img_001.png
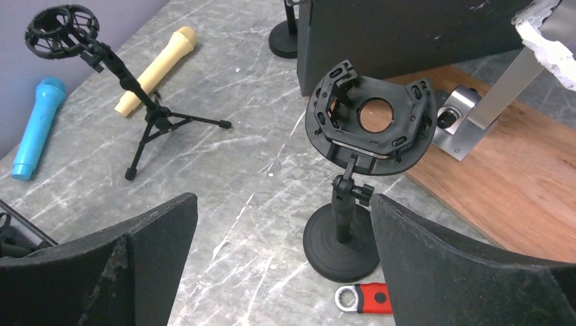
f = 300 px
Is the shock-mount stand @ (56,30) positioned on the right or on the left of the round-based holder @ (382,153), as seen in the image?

left

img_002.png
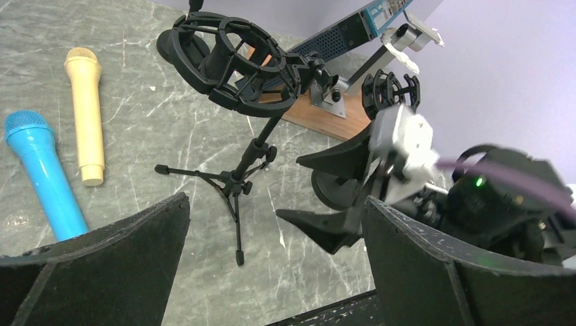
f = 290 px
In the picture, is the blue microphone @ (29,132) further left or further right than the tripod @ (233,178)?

left

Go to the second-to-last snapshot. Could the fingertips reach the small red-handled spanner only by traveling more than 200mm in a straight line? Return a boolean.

true

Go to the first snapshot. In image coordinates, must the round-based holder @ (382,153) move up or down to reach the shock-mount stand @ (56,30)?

up

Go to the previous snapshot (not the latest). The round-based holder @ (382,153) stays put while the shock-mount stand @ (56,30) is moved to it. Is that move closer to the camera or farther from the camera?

closer

